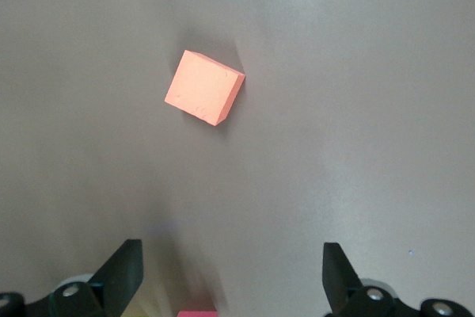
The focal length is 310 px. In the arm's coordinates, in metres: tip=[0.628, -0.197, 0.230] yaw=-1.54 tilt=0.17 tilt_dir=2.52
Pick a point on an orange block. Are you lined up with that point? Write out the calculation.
Orange block: pixel (205, 86)
Spot straight below the gripper: (263, 150)
Offset right in the image ≈ -0.054 m
Offset up in the image ≈ 0.084 m
Image right, in the arm's axes = (cos(yaw), sin(yaw)) = (cos(-1.54), sin(-1.54)) = (0.031, -1.000)
Image up, in the arm's axes = (-sin(yaw), cos(yaw)) = (1.000, 0.031)
Move = offset right · image right + offset up · image up = -0.054 · (0.031, -1.000) + 0.084 · (1.000, 0.031) = (0.082, 0.057) m
New position = tip + move = (0.628, -0.197) + (0.082, 0.057) = (0.710, -0.140) m
Length of the move = √(0.082² + 0.057²) = 0.100 m
Lined up (within 0.02 m)? 0.100 ≥ 0.02, so no
